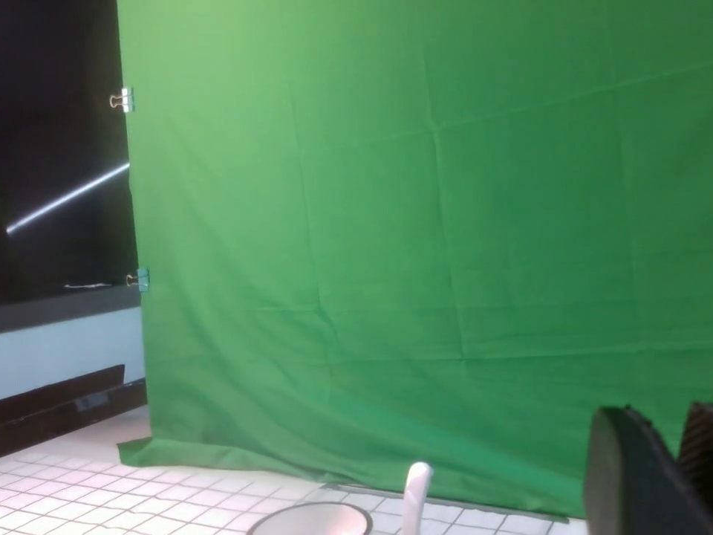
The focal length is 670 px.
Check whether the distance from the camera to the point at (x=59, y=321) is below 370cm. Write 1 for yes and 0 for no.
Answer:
1
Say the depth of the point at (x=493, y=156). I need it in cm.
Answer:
70.6cm.
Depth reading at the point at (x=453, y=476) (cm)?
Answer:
73.7cm.
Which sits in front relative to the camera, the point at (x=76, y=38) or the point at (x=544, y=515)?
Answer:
The point at (x=544, y=515).
